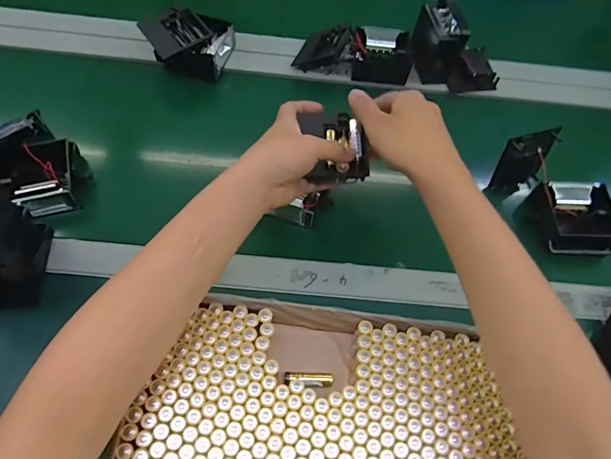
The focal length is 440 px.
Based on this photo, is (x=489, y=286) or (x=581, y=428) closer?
(x=581, y=428)

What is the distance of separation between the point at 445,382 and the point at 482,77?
1.564ft

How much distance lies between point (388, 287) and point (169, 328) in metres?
0.26

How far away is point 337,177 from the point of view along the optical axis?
1.568 feet

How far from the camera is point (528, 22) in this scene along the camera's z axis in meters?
1.14

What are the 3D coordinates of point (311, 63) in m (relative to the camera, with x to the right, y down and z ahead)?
(0.009, -0.248, 0.656)

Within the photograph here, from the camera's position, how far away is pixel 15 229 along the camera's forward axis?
1.438ft

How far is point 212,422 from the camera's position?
1.265 feet

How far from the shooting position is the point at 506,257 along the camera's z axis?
36.4cm

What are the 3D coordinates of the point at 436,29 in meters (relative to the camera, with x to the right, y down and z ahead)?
(0.189, -0.289, 0.631)

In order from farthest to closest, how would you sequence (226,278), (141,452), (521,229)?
(521,229) > (226,278) > (141,452)

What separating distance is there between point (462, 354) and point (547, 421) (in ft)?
0.36

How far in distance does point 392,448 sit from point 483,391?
0.10 meters

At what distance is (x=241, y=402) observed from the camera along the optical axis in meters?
0.39

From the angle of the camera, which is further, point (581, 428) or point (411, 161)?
point (411, 161)

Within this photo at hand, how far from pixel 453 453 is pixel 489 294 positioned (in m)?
0.14

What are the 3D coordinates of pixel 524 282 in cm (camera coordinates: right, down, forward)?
(17.7, 4.3, 35.3)

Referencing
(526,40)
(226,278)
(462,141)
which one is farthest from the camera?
(526,40)

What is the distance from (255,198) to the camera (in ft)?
1.31

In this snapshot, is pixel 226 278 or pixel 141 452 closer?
pixel 141 452

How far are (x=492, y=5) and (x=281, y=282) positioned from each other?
1.02 m

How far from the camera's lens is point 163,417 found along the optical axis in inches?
15.13

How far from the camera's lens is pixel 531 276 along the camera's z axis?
13.78 inches
